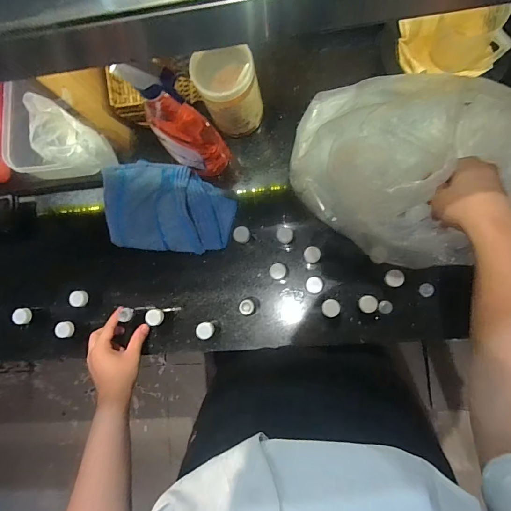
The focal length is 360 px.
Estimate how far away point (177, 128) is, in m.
0.482
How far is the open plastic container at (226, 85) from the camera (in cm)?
57.4
